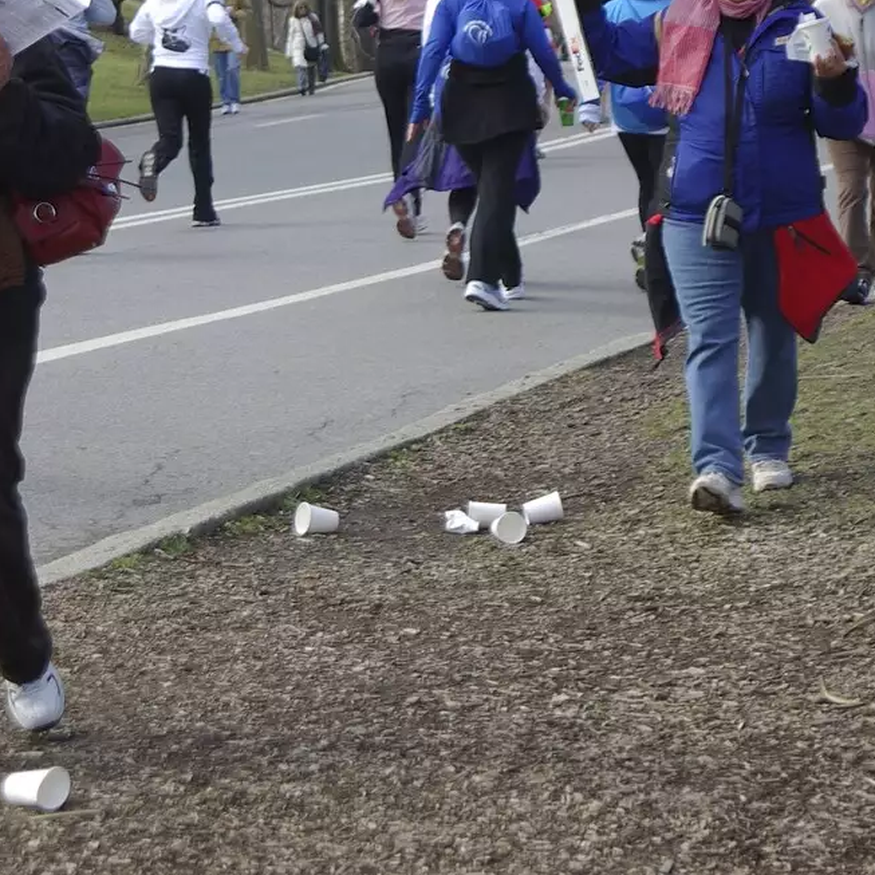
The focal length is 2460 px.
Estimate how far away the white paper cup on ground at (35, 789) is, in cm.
453.1
